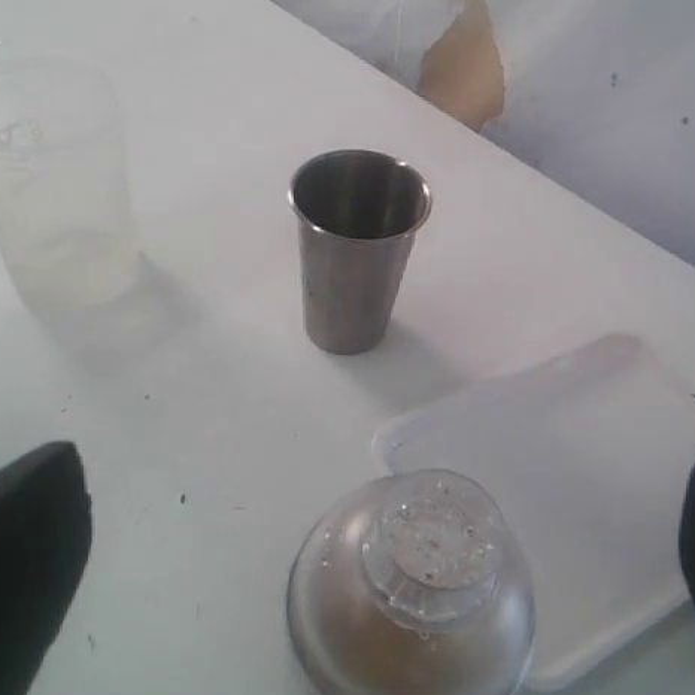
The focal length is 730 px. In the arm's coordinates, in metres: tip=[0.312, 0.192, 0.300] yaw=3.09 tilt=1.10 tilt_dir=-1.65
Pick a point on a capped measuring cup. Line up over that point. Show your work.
Capped measuring cup: pixel (412, 634)
Where the gripper would land: below the picture
Gap right in the picture ≈ 0.018 m
Gap up in the picture ≈ 0.027 m
Picture right, in the arm's axes = (cos(yaw), sin(yaw)) = (cos(3.09), sin(3.09)) = (-0.999, 0.052)
Picture up, in the arm's axes = (-sin(yaw), cos(yaw)) = (-0.052, -0.999)
Move = gap right * picture right + gap up * picture up = 0.018 * (-0.999, 0.052) + 0.027 * (-0.052, -0.999) = (-0.019, -0.026) m
Goal = tip + move = (0.312, 0.192) + (-0.019, -0.026) = (0.293, 0.166) m
Length of the move = sqrt((-0.019)^2 + (-0.026)^2) = 0.032 m
Lined up already (within 0.02 m)? 0.032 >= 0.02, so no
